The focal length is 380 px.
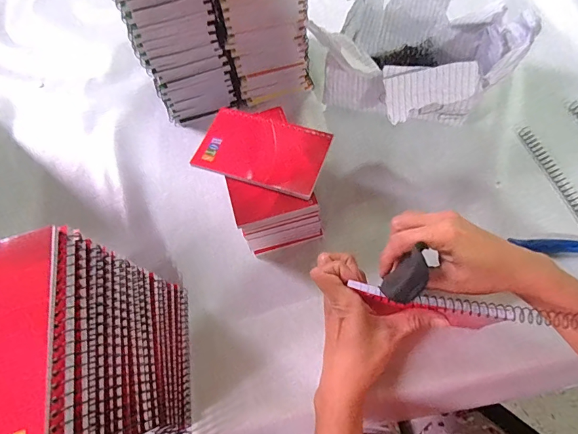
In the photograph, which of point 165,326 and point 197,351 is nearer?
point 165,326

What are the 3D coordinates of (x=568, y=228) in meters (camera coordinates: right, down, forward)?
(0.302, 0.013, 0.407)

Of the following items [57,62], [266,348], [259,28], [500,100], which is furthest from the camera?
[57,62]

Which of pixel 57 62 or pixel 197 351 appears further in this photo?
pixel 57 62

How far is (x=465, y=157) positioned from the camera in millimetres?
459

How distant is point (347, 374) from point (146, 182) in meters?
0.34

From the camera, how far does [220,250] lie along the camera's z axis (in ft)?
1.41

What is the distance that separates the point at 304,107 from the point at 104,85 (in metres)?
0.30

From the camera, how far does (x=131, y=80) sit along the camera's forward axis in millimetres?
550

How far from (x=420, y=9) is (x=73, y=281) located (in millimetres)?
494

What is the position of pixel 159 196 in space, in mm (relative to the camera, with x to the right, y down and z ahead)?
(-162, -25, 470)

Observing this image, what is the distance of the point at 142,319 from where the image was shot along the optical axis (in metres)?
0.31

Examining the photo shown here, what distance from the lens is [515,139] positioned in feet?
1.52

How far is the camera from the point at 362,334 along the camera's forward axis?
12.31 inches

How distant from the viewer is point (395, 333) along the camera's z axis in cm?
31.7

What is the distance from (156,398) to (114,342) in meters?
0.07

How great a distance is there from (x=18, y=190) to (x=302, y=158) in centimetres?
37.2

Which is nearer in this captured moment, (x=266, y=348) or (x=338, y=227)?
(x=266, y=348)

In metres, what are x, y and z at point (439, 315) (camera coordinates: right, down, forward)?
(0.125, 0.082, 0.312)

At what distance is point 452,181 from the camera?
0.44 metres

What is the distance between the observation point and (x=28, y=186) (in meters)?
0.48

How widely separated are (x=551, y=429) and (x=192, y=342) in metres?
1.08

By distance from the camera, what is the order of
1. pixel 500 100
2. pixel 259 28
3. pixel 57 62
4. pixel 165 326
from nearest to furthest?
pixel 165 326, pixel 259 28, pixel 500 100, pixel 57 62
